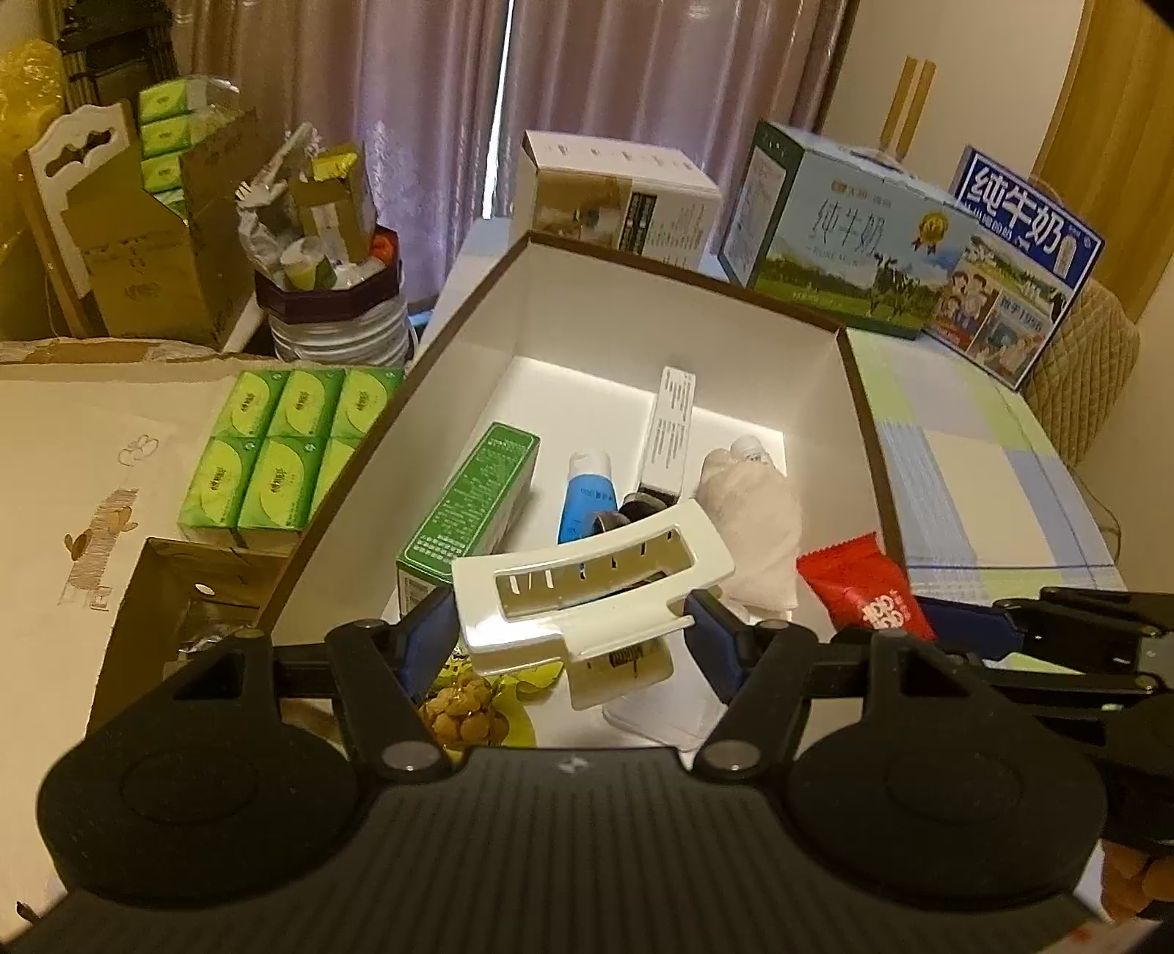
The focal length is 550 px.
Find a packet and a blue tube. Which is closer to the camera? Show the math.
Packet: at (863, 591), depth: about 15.9 cm
Blue tube: at (584, 492), depth: about 32.2 cm
Depths: 15.9 < 32.2
Closer to the camera: packet
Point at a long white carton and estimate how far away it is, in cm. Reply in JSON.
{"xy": [672, 426], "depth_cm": 35.4}
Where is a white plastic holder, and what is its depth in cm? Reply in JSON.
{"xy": [595, 588], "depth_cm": 15.6}
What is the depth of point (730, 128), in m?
1.170
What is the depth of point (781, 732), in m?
0.063
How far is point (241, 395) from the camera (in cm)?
59.7
